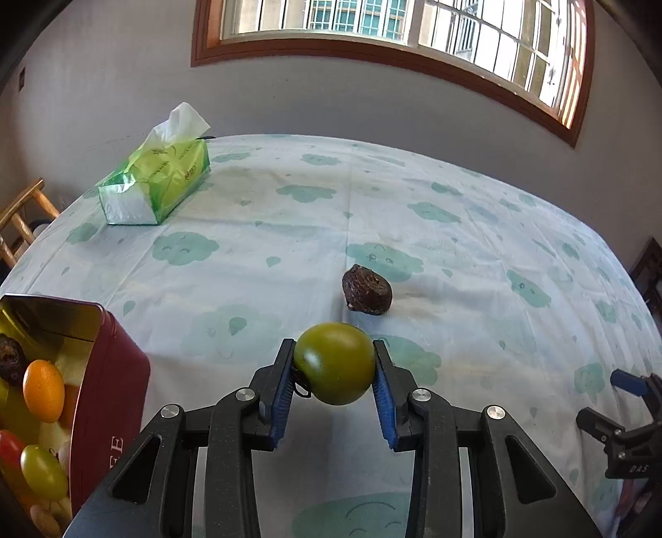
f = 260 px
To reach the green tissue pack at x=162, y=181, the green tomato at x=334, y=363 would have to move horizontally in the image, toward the left.
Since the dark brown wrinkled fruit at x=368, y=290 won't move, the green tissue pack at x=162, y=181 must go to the right in the image to meet it.
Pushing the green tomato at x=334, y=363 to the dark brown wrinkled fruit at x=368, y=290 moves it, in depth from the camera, farther
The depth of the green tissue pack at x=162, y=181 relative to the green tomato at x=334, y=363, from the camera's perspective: farther.
